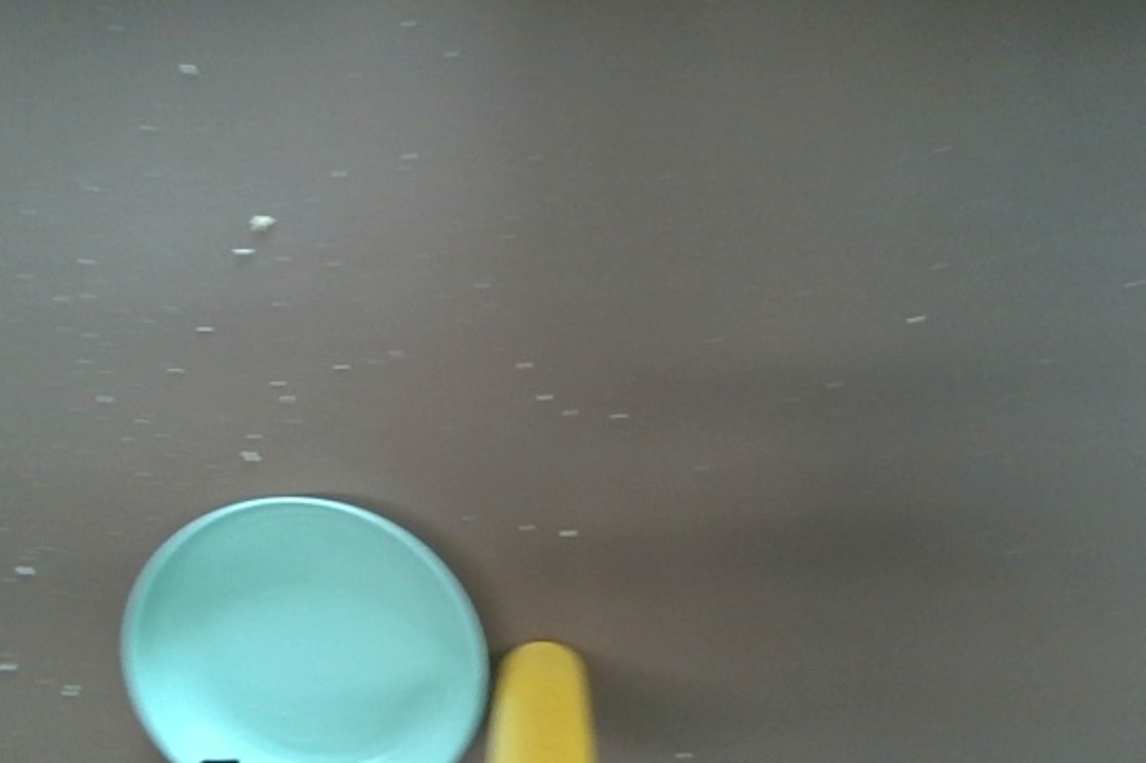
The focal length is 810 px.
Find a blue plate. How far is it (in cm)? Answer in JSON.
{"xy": [302, 646], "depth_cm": 46.9}
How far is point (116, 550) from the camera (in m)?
0.459
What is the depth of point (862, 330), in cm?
42.5
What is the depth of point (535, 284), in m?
0.420
